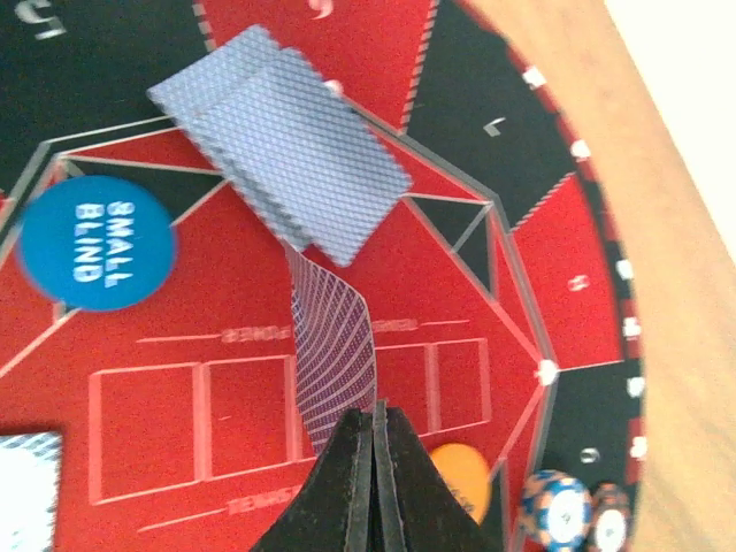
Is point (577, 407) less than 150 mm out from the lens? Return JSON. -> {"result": false}
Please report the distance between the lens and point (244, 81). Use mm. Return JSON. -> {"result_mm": 192}
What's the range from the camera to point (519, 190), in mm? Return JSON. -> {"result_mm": 273}
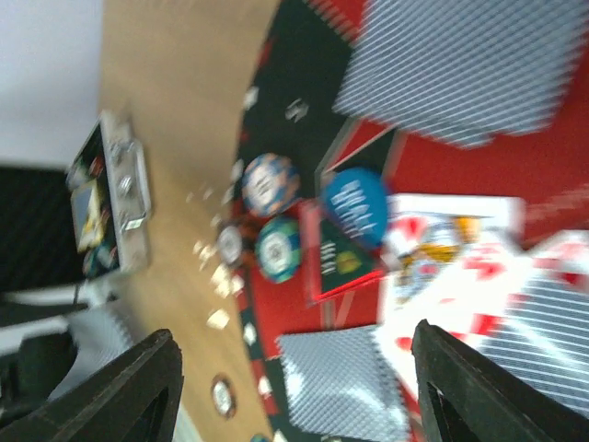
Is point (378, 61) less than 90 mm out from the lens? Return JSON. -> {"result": false}
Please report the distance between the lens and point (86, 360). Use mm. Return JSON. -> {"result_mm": 199}
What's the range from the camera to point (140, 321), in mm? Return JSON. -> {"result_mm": 498}
